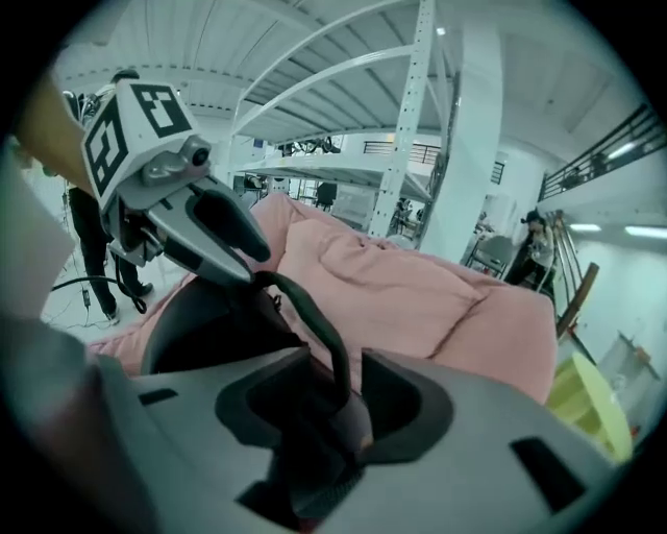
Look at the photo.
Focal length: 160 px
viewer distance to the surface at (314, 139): 131.5 centimetres.
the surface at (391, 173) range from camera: 36.9 centimetres.
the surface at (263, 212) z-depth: 36.4 centimetres.
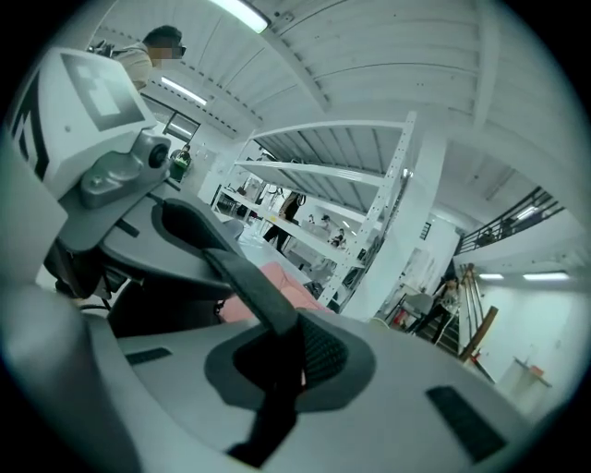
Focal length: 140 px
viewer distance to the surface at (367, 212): 117.4 centimetres.
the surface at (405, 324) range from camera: 201.7 centimetres.
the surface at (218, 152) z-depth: 379.4 centimetres.
